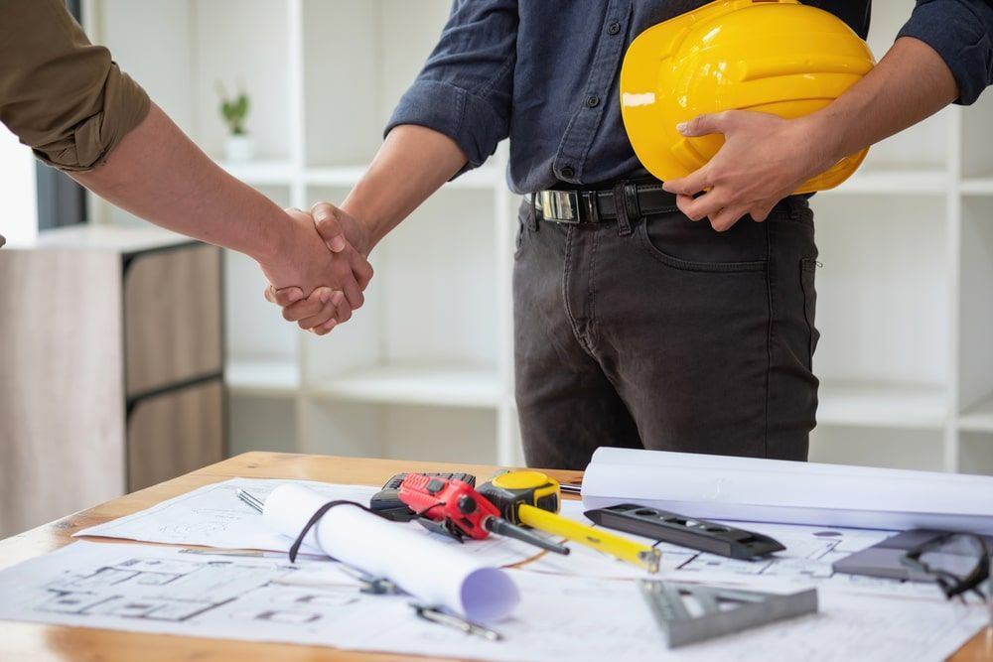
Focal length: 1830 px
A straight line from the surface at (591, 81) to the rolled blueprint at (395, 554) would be 3.1 feet long.
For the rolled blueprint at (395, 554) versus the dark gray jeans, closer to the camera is the rolled blueprint.
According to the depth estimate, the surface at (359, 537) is 5.6 feet from the camera.
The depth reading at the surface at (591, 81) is 7.9 feet.
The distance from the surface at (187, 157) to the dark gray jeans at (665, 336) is 2.1 feet.
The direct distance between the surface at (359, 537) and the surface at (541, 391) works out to 2.6 feet.
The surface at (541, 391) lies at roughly 8.1 feet from the camera.
